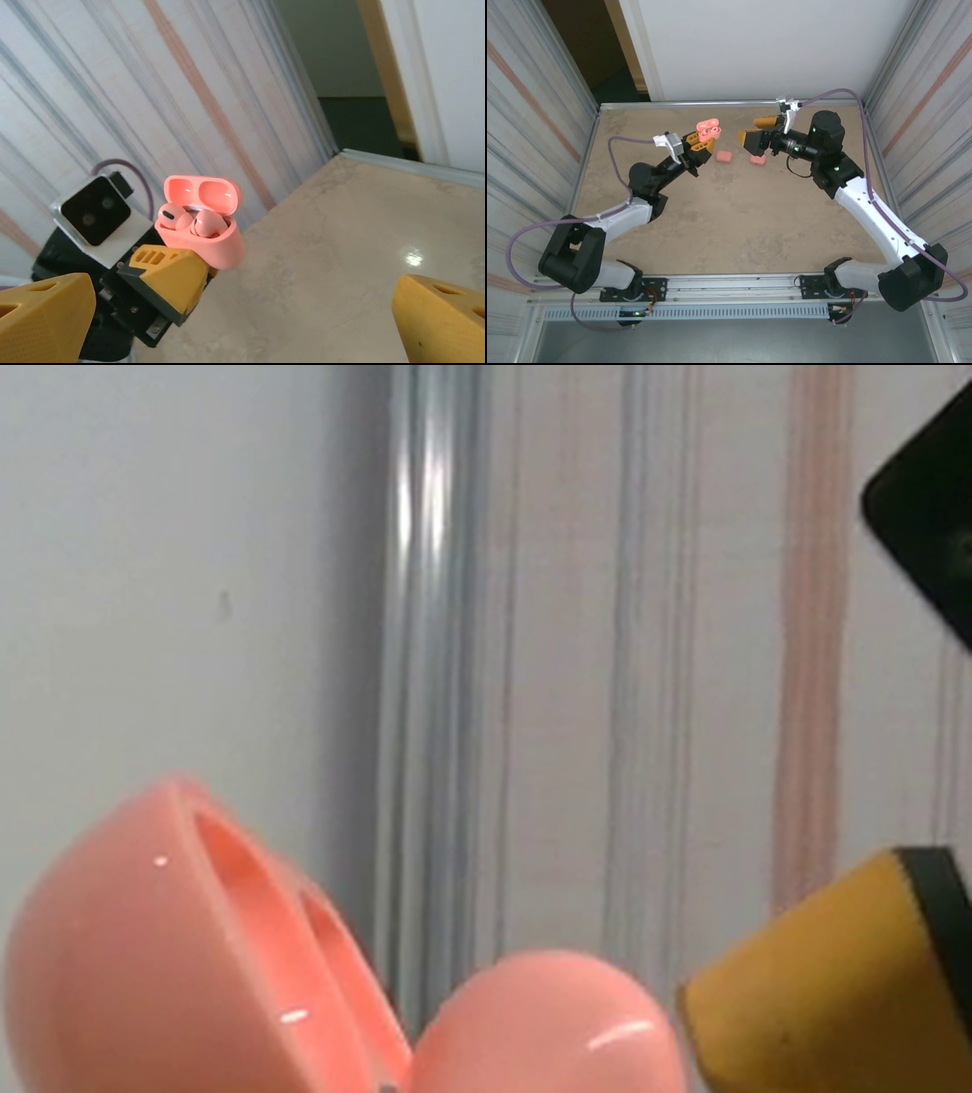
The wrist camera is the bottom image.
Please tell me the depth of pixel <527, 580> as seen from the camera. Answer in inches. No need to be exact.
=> 35 inches
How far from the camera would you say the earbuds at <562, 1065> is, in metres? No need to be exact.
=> 0.07 metres
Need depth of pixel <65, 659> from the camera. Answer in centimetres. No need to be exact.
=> 75 centimetres
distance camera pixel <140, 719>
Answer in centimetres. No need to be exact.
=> 79 centimetres
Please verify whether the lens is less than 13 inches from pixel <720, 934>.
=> no
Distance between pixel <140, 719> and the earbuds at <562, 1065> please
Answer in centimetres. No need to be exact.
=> 75 centimetres
